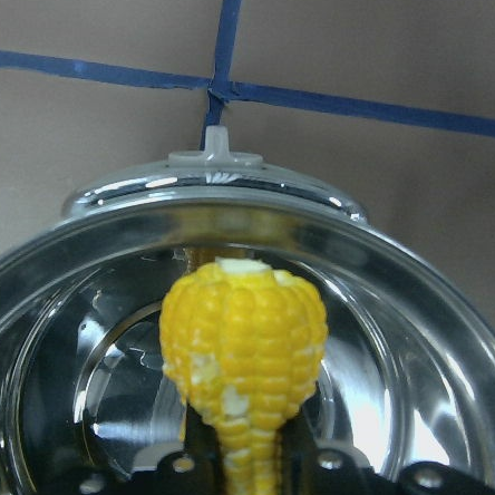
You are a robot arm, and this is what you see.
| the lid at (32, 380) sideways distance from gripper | left: 9.1 cm |
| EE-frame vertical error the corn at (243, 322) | up: 3.7 cm |
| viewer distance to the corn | 13.5 cm |
